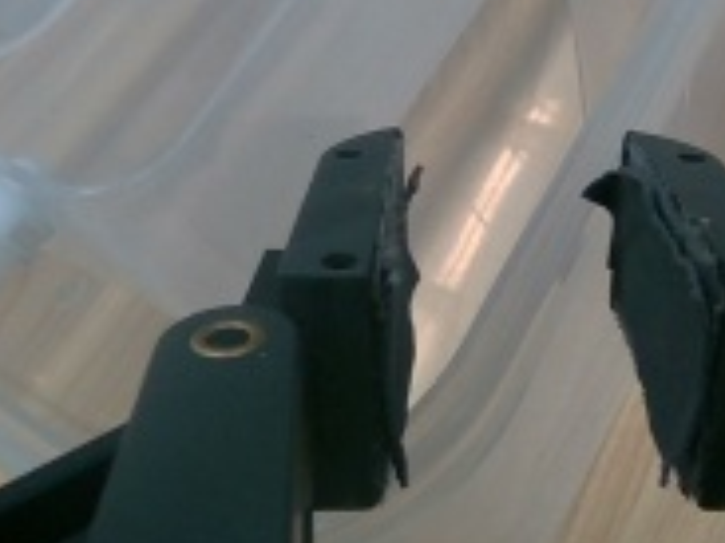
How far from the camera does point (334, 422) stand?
0.083 metres

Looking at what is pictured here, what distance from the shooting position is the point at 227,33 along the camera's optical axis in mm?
283

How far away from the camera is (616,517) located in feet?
0.576

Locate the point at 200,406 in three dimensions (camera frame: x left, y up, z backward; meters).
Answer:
(0.012, -0.010, -0.070)

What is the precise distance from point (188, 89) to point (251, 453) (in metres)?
0.227

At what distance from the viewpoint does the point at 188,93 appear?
0.273m

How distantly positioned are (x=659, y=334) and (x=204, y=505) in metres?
0.051

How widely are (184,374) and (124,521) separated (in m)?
0.017

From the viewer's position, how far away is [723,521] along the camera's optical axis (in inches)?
6.65

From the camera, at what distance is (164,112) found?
0.271 meters

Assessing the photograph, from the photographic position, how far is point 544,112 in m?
0.232

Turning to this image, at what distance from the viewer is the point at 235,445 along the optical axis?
2.57 inches

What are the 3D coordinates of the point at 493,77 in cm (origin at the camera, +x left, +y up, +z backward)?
(-3.8, 5.6, -24.3)

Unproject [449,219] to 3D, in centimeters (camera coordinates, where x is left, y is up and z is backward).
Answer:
(-2.3, 1.4, -22.2)

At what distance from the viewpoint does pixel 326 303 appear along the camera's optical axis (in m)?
0.080
